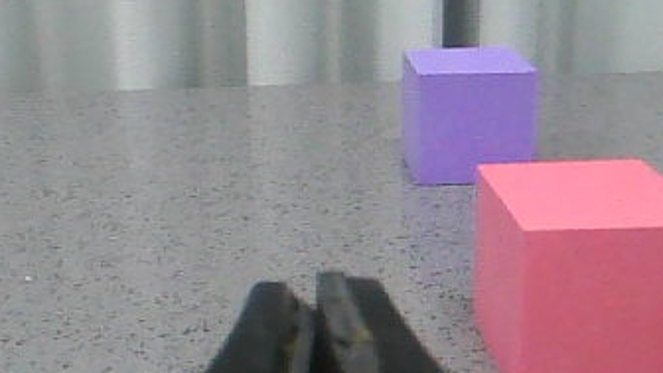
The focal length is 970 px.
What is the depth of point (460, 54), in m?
0.532
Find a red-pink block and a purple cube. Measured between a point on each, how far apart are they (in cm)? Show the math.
Red-pink block: pixel (596, 255), depth ≈ 29.4 cm
Purple cube: pixel (470, 99), depth ≈ 49.5 cm
Gap across the image ≈ 5.2 cm
Depth gap = 49.5 - 29.4 = 20.1 cm
Distance = √(gap across the image² + depth gap²) = √(5.2² + 20.1²) = 20.8 cm
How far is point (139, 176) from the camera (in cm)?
52.9
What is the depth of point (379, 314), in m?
0.103
